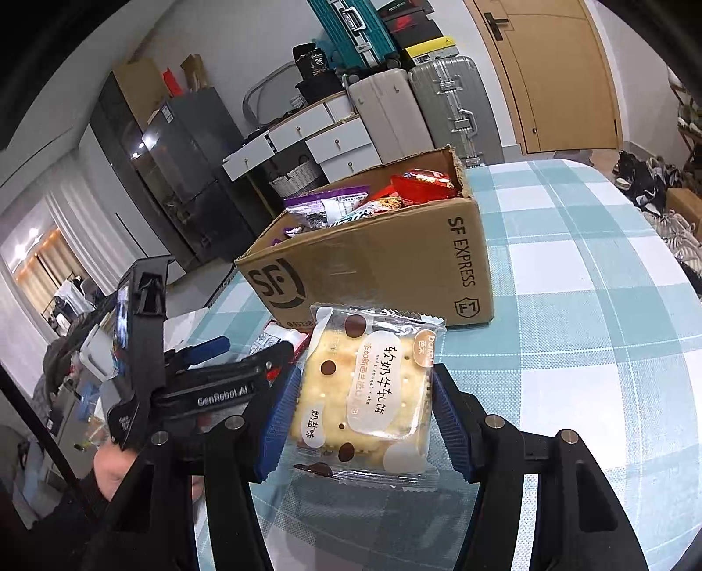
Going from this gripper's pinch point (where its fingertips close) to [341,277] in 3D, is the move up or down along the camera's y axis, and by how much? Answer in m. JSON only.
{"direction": "up", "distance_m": 0.056}

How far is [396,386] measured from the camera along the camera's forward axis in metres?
0.10

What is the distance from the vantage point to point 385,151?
4.178ft

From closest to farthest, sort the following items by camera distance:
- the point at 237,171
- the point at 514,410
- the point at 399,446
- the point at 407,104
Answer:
the point at 399,446, the point at 514,410, the point at 407,104, the point at 237,171

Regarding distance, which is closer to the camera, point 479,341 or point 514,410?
point 514,410

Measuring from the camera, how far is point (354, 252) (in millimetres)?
172

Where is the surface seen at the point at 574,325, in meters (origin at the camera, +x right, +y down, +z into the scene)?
(0.157, 0.015, 0.155)

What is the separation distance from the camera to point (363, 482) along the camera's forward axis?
0.305 feet

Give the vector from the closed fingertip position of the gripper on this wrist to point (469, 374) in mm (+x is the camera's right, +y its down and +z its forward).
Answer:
(72, 12, 43)

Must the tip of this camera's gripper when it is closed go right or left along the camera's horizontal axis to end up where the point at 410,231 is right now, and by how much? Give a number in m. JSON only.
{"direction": "right", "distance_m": 0.026}

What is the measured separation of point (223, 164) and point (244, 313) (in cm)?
162.7

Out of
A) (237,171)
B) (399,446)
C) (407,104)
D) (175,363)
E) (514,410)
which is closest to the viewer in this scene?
(399,446)

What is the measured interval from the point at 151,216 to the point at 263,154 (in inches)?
65.38

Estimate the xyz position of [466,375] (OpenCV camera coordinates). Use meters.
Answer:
(0.071, 0.049, 0.173)

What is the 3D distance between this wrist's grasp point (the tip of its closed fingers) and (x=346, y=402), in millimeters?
30

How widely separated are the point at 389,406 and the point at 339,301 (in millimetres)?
123

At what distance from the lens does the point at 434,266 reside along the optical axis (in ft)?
0.54

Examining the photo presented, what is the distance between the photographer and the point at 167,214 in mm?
1947

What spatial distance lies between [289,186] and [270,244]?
1536mm

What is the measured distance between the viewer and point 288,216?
28.5 centimetres

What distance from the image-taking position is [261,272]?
20.7 cm

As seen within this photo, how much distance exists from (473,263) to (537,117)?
1.97 m

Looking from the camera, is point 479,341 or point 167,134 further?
point 167,134

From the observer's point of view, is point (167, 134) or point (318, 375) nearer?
point (318, 375)

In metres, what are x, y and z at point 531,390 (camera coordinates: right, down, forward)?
(0.107, 0.055, 0.143)

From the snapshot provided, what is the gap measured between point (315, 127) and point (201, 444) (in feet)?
5.09

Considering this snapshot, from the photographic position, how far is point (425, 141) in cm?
117.3
